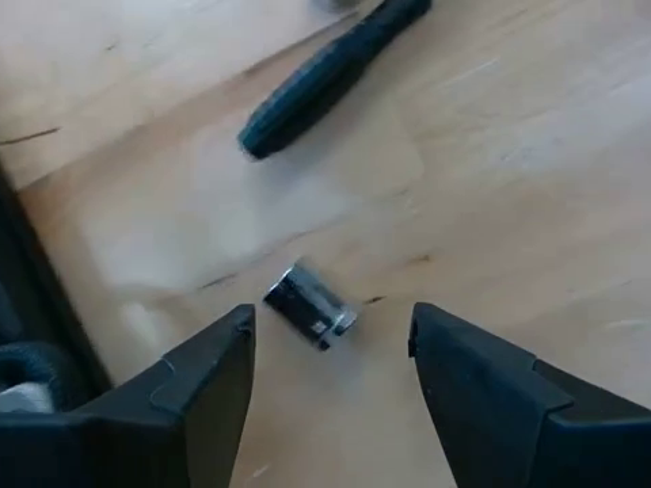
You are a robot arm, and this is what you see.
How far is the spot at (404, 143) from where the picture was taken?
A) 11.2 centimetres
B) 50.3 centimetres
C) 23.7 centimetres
A) 11.2 centimetres

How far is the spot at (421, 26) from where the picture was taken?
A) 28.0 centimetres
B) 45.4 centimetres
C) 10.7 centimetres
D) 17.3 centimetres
C) 10.7 centimetres

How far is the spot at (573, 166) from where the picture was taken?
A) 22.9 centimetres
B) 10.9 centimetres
B) 10.9 centimetres

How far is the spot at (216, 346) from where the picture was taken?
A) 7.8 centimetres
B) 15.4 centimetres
A) 7.8 centimetres

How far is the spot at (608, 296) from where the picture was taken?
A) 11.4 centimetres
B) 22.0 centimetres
A) 11.4 centimetres

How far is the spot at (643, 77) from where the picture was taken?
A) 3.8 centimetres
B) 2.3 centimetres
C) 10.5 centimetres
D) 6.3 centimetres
C) 10.5 centimetres

